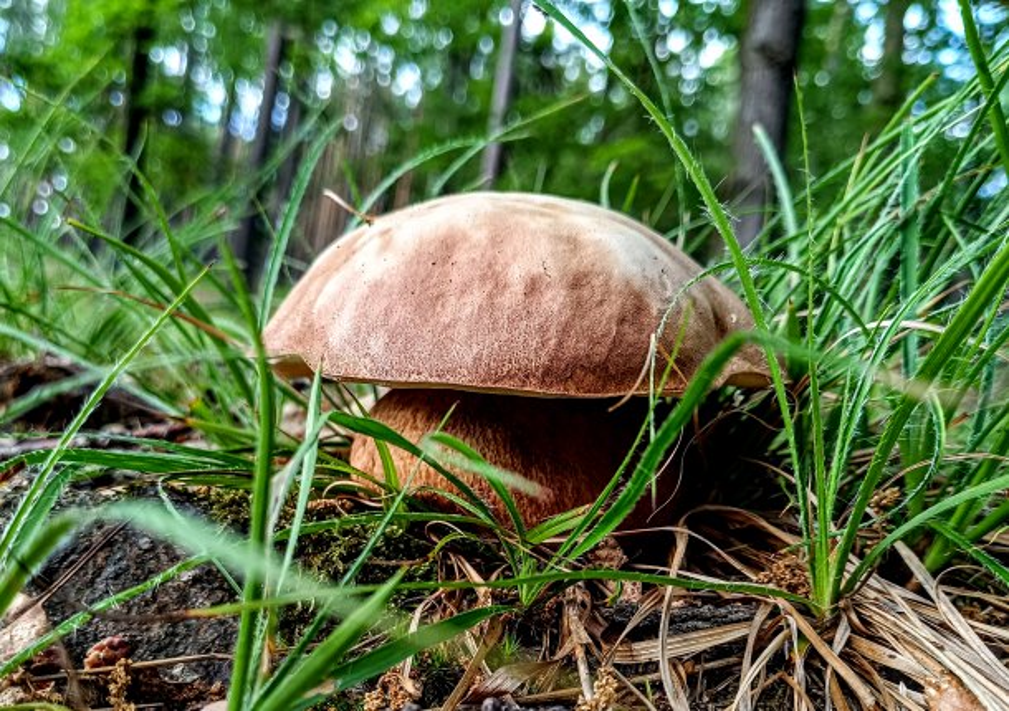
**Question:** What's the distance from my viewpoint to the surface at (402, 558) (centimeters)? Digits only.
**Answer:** 21.0

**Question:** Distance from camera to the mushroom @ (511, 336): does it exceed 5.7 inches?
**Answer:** Yes.

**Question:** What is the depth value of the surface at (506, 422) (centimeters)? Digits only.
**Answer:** 23.0

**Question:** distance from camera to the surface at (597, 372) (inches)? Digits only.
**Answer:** 7.9

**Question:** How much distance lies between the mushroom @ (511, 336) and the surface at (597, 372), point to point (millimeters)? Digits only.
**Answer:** 21

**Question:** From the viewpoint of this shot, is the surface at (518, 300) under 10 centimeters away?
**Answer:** No.

